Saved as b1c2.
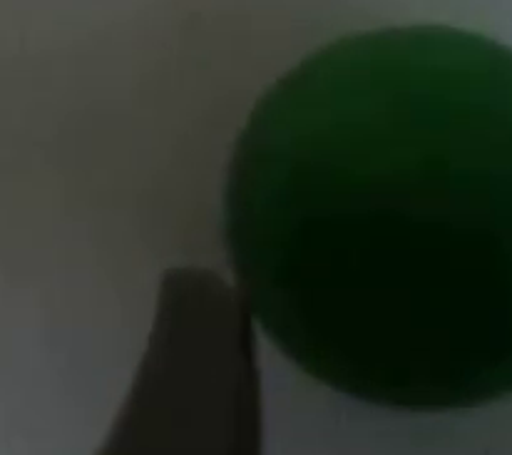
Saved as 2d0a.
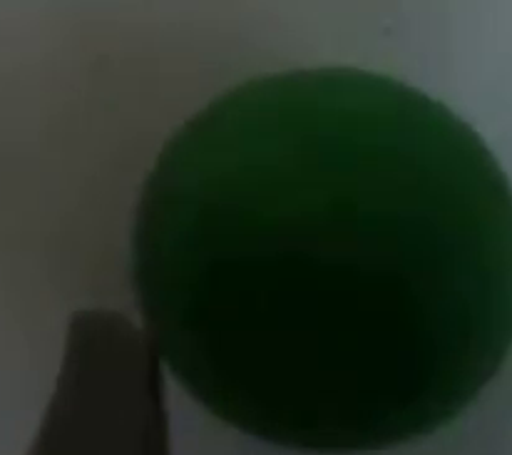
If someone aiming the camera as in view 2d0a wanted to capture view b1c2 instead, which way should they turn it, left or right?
Left.
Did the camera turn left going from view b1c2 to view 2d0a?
No.
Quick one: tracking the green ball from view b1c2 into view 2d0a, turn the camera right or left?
Left.
